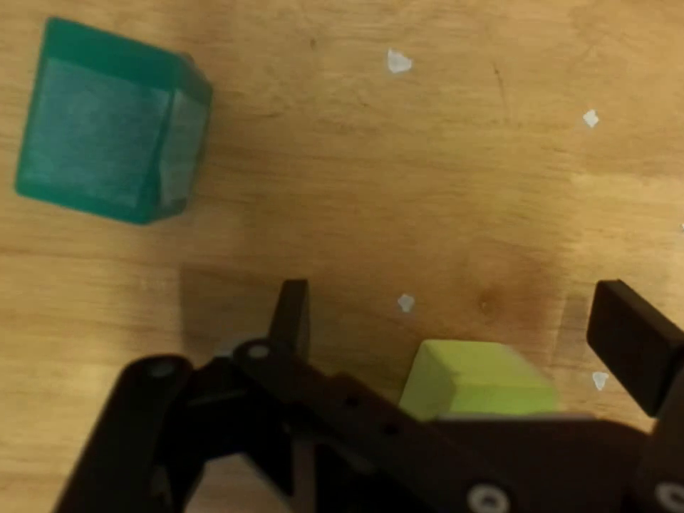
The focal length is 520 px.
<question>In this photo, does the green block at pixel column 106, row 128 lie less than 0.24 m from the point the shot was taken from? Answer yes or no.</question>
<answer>yes</answer>
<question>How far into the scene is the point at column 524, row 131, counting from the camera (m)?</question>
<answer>0.164 m or so.</answer>
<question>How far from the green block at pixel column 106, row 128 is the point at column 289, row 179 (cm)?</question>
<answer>It comes to 5.6 cm.</answer>
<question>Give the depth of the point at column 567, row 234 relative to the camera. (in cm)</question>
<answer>It's roughly 16.9 cm from the lens.</answer>
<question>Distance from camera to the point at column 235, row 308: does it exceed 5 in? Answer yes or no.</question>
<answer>yes</answer>
